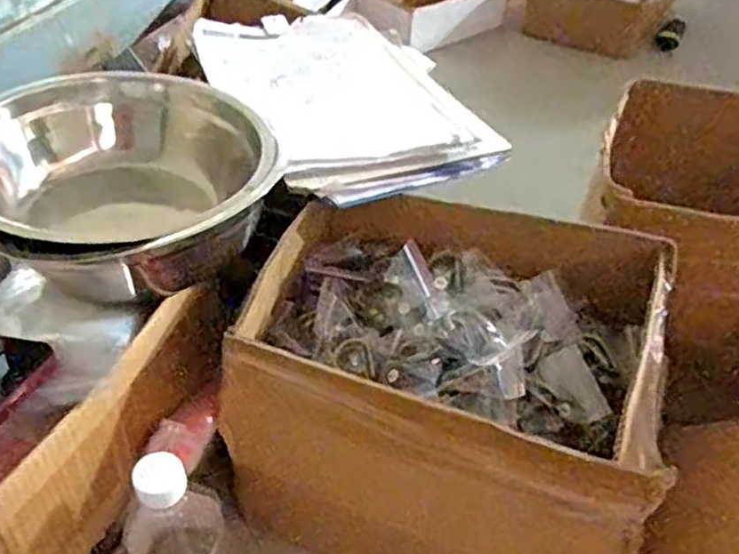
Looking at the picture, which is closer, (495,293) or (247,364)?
(247,364)

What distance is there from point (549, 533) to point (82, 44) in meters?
0.63

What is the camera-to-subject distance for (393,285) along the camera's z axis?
23.56 inches

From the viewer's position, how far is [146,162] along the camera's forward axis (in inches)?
24.32

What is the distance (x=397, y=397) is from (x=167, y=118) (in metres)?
0.34

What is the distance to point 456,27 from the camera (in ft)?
4.43

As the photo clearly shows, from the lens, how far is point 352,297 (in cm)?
60.7

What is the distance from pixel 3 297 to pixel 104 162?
0.15 meters

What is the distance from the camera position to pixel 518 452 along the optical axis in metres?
0.44

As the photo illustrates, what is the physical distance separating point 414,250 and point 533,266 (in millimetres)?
101

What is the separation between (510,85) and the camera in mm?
1519

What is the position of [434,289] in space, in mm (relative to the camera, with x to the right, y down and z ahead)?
(51, 11, 578)

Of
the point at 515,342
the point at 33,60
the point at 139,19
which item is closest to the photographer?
the point at 515,342

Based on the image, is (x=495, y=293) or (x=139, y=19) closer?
(x=495, y=293)

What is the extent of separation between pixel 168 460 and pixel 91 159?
298 millimetres

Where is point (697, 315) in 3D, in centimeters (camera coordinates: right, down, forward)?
(27.2, 3.4, 62.3)

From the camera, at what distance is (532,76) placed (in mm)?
1510

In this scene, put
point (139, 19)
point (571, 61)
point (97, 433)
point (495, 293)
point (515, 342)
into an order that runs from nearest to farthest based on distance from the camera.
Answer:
point (97, 433) < point (515, 342) < point (495, 293) < point (139, 19) < point (571, 61)

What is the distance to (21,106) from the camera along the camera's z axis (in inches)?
22.36

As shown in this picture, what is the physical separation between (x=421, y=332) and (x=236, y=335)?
151 millimetres

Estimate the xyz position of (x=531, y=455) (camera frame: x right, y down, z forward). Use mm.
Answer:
(98, 111, 439)

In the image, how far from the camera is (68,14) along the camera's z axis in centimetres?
68.9

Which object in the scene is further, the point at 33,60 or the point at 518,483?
the point at 33,60
